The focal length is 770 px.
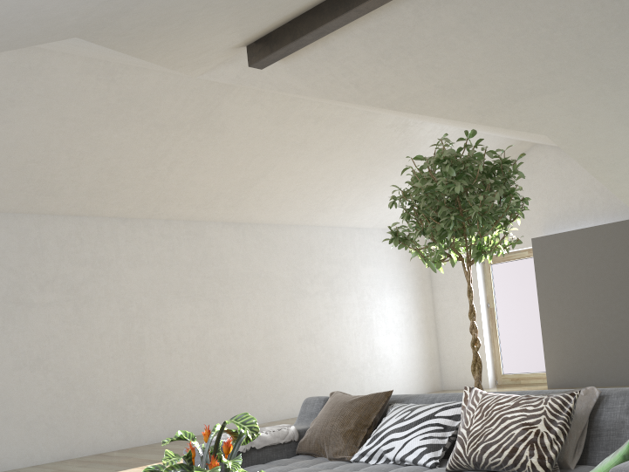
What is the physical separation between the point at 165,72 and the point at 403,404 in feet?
16.1

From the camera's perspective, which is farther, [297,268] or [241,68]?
[297,268]

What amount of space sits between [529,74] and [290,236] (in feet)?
17.4

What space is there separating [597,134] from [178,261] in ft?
17.5

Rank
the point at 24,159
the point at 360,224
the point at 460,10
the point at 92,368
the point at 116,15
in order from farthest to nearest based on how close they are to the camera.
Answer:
the point at 360,224
the point at 92,368
the point at 24,159
the point at 460,10
the point at 116,15

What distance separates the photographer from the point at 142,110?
797cm

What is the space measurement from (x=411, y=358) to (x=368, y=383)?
3.59ft

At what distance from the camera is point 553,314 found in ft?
36.4

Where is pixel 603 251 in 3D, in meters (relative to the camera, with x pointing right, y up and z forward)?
(4.00, -0.21, 10.56)

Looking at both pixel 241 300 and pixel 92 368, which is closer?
pixel 92 368

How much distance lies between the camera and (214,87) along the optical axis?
26.4 ft

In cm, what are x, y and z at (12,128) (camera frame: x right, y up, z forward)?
(-281, 98, 757)

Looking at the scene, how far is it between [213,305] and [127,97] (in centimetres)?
340

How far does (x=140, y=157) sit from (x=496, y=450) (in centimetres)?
657

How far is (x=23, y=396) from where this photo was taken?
27.7ft

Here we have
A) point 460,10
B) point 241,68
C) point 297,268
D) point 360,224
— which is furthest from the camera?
point 360,224

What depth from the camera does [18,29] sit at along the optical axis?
12.6 ft

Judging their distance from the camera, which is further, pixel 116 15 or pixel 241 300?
pixel 241 300

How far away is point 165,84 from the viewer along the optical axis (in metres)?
7.74

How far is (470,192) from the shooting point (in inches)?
153

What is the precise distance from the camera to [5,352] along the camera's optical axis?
843cm

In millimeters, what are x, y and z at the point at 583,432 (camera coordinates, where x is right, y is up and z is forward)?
(1054, -766, 2926)

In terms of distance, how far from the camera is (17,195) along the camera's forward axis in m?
8.52
